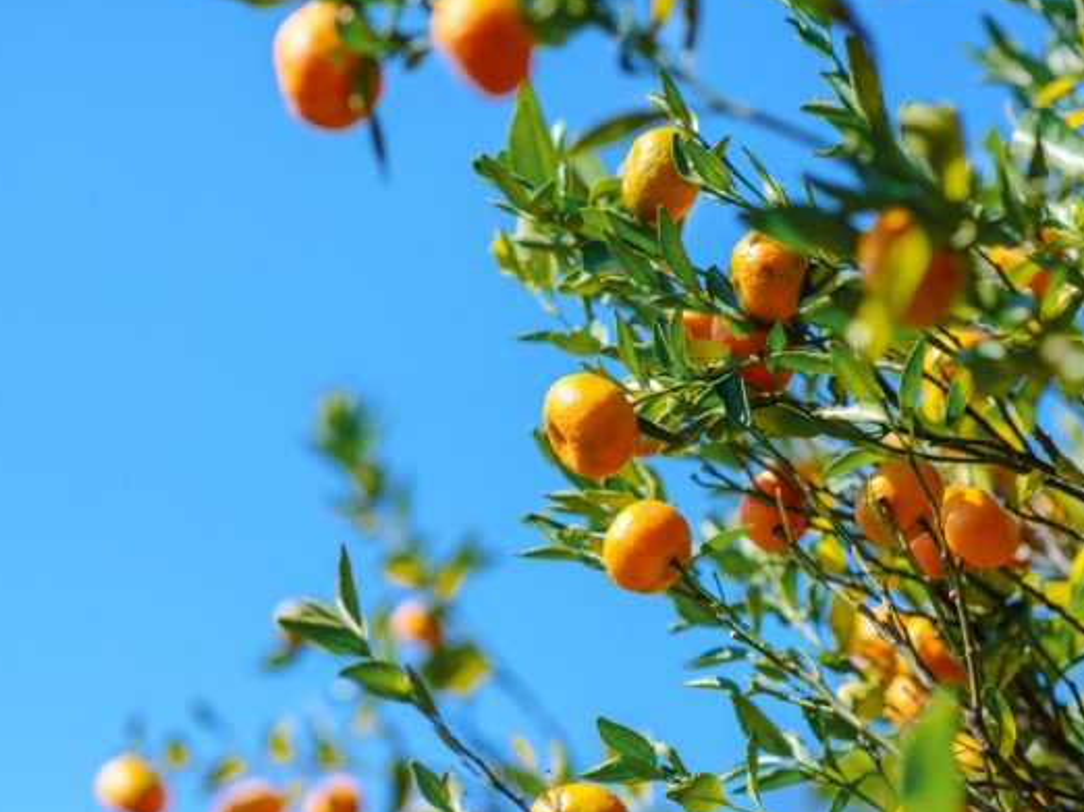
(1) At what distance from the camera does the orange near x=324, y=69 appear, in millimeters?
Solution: About 917 millimeters
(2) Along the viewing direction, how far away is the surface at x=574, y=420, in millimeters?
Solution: About 1125 millimeters
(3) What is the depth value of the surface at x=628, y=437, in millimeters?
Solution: About 1123 millimeters
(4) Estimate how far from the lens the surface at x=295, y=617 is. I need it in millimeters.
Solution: About 1199 millimeters
